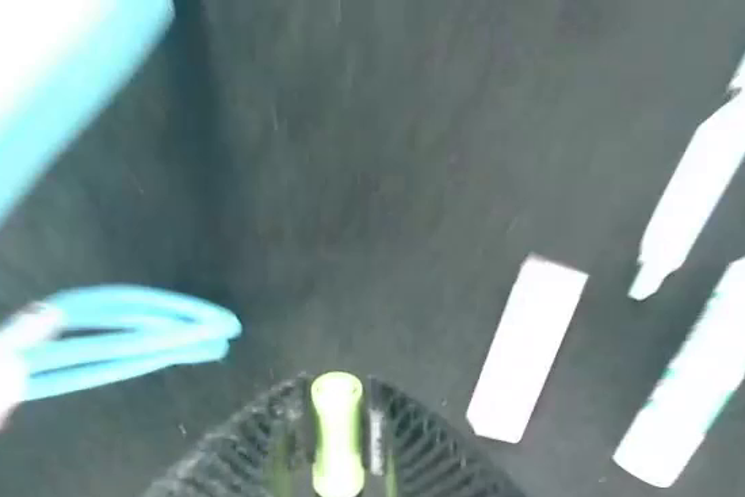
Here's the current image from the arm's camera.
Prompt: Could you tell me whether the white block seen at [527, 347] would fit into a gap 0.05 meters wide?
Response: yes

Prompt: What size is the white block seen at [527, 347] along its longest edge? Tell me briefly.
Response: Somewhere around 0.068 meters.

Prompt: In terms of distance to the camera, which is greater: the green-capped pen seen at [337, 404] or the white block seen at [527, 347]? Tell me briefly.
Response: The white block is deeper.

